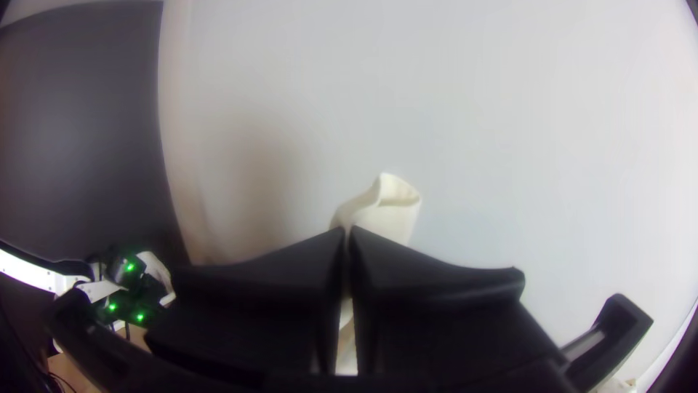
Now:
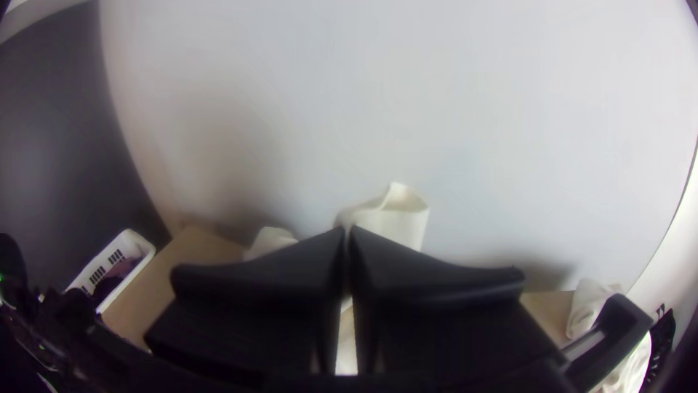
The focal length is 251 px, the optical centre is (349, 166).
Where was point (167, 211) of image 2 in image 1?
[193, 240]
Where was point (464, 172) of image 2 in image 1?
[534, 286]
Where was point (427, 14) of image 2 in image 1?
[543, 132]
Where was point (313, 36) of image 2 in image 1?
[420, 128]
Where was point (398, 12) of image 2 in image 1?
[517, 124]
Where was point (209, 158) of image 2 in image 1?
[259, 214]
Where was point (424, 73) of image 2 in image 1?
[527, 192]
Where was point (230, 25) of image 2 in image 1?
[317, 83]
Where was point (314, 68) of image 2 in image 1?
[413, 162]
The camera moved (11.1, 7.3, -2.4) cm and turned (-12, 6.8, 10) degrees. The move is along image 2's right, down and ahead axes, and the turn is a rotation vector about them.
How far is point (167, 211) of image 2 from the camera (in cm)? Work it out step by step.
In image 1: (193, 240)
Lens distortion: too large to triangulate
Depth ≈ 115.6 cm
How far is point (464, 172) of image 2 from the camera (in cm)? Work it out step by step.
In image 1: (534, 286)
Lens distortion: too large to triangulate
Depth ≈ 41.3 cm
